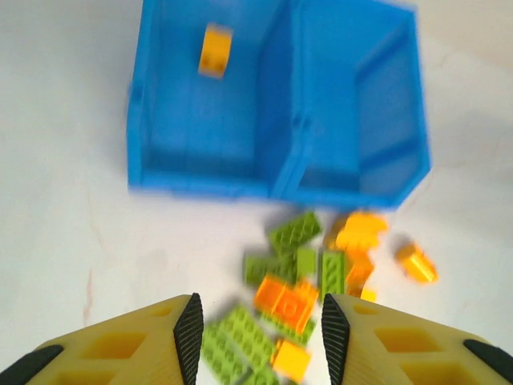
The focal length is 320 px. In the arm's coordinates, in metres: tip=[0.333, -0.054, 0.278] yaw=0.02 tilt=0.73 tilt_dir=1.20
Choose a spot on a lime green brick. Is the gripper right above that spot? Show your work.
Lime green brick: pixel (239, 325)
Where the gripper would land: (182, 276)
Error right in the image ≈ 0.059 m
Error up in the image ≈ -0.051 m
Image right, in the arm's axes = (cos(yaw), sin(yaw)) = (cos(0.02), sin(0.02)) = (1.000, 0.020)
Image up, in the arm's axes = (-sin(yaw), cos(yaw)) = (-0.020, 1.000)
Move = error right × image right + error up × image up = 0.059 × (1.000, 0.020) + (-0.051) × (-0.020, 1.000) = (0.060, -0.050) m
Target = tip + move = (0.333, -0.054) + (0.060, -0.050) = (0.393, -0.104) m
Distance to move = √(0.060² + (-0.050)²) = 0.078 m
Lined up (within 0.02 m)? 0.078 ≥ 0.02, so no
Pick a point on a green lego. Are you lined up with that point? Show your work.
Green lego: pixel (227, 365)
Where the gripper would land: (182, 276)
Error right in the image ≈ 0.048 m
Error up in the image ≈ -0.092 m
Image right, in the arm's axes = (cos(yaw), sin(yaw)) = (cos(0.02), sin(0.02)) = (1.000, 0.020)
Image up, in the arm's axes = (-sin(yaw), cos(yaw)) = (-0.020, 1.000)
Move = error right × image right + error up × image up = 0.048 × (1.000, 0.020) + (-0.092) × (-0.020, 1.000) = (0.050, -0.091) m
Target = tip + move = (0.333, -0.054) + (0.050, -0.091) = (0.383, -0.145) m
Distance to move = √(0.050² + (-0.091)²) = 0.104 m
Lined up (within 0.02 m)? 0.104 ≥ 0.02, so no
